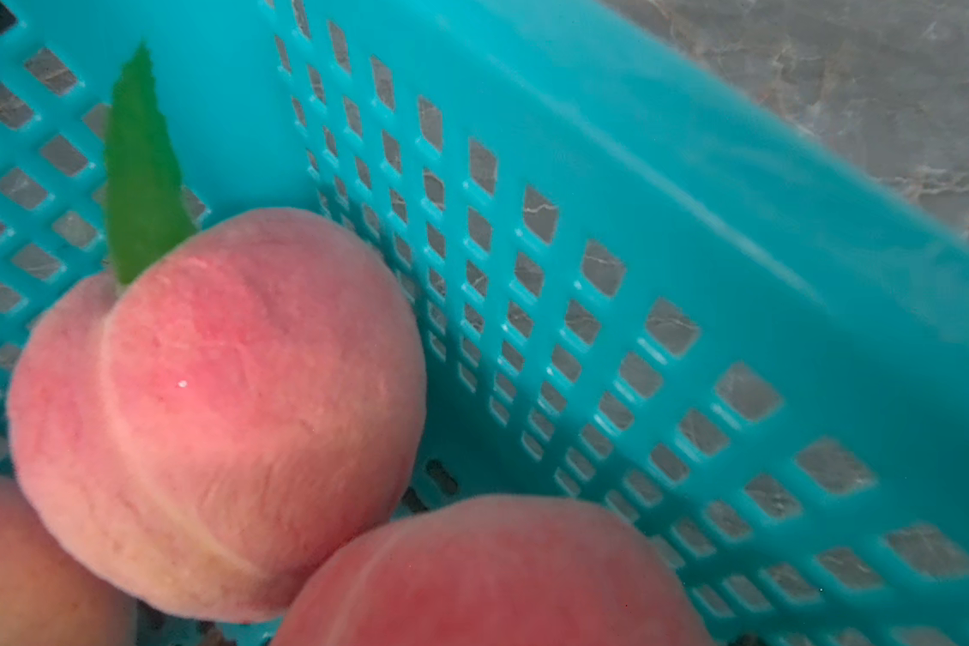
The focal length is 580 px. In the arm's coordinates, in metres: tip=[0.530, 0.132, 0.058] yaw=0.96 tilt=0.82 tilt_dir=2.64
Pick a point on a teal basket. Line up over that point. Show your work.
Teal basket: pixel (833, 301)
Going straight down, the gripper lands at: (507, 572)
Offset right in the picture ≈ 0.038 m
Offset up in the picture ≈ 0.031 m
Picture right, in the arm's axes = (cos(yaw), sin(yaw)) = (cos(0.96), sin(0.96)) = (0.574, 0.819)
Picture up, in the arm's axes = (-sin(yaw), cos(yaw)) = (-0.819, 0.574)
Move = offset right × picture right + offset up × picture up = 0.038 × (0.574, 0.819) + 0.031 × (-0.819, 0.574) = (-0.004, 0.049) m
Target = tip + move = (0.530, 0.132) + (-0.004, 0.049) = (0.526, 0.181) m
Length of the move = √((-0.004)² + 0.049²) = 0.049 m
Lined up to begin with (within 0.02 m)? 0.049 ≥ 0.02, so no
